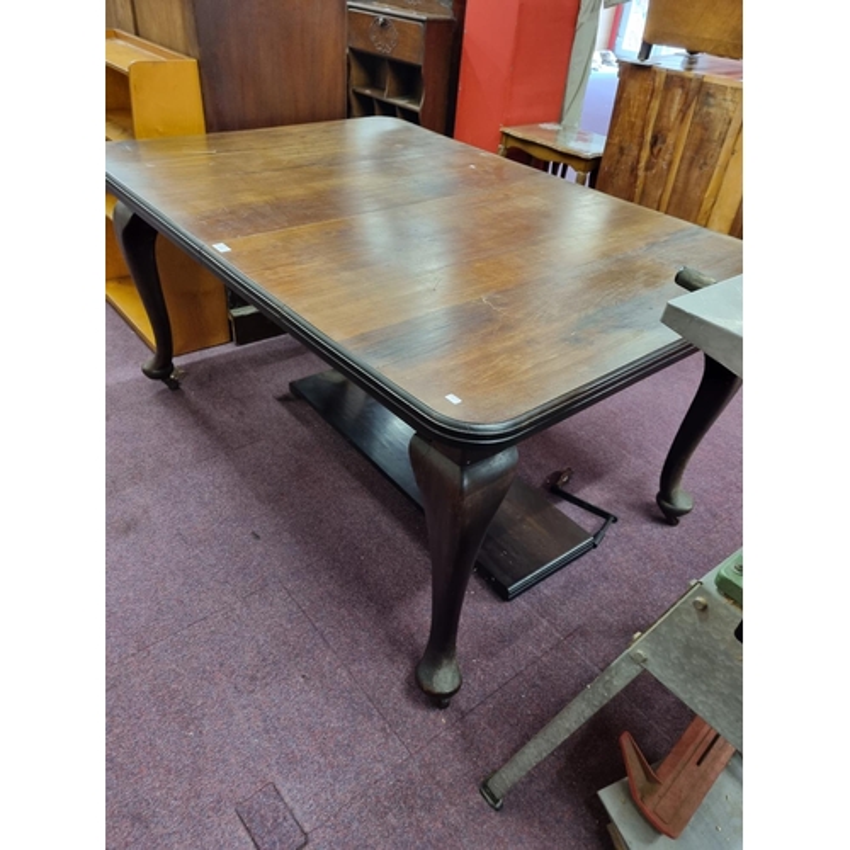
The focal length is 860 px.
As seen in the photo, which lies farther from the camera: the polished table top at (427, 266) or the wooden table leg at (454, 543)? The polished table top.
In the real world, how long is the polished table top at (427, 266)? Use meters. Roughly 1.46 m.
